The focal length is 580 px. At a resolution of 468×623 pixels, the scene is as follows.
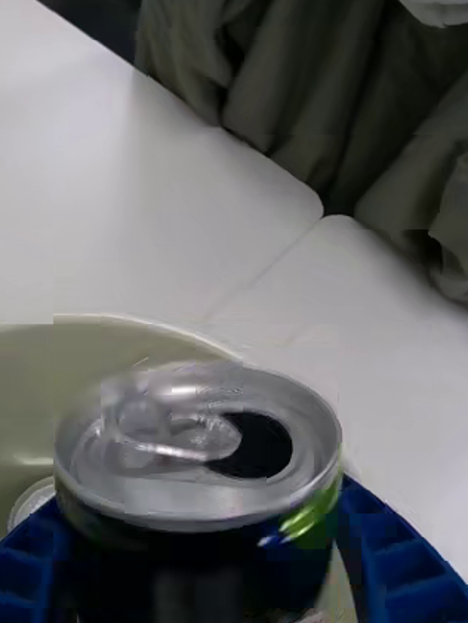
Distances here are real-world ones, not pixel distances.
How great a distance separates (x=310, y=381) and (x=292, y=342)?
0.133ft

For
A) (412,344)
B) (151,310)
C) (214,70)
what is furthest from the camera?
(214,70)

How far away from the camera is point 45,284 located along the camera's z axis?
499 mm

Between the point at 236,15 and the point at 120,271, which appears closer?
the point at 120,271

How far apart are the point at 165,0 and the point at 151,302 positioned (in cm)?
33.8

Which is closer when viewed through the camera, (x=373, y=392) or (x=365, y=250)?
(x=373, y=392)

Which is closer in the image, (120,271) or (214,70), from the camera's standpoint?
(120,271)

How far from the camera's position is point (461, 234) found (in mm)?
506

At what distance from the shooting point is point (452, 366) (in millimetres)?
564

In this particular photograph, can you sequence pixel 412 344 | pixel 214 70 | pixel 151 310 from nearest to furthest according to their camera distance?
pixel 151 310
pixel 412 344
pixel 214 70

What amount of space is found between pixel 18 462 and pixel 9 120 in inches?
18.10

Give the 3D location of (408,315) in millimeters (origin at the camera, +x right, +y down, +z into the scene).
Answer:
(174, 5, 589)

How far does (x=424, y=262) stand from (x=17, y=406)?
46.9 cm

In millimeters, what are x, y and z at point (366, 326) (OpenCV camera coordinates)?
(128, 15, 566)

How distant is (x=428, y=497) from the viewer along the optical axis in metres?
0.471

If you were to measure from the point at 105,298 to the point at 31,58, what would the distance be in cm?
35.7

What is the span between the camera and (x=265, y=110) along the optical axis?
0.624 meters

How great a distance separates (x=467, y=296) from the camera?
22.24 inches

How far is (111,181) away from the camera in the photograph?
1.951 feet

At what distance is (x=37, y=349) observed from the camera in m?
0.221

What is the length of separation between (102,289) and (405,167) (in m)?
0.292

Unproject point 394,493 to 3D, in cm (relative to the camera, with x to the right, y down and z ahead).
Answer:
(12.8, 14.6, 46.5)

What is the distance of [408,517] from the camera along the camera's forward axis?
0.455m
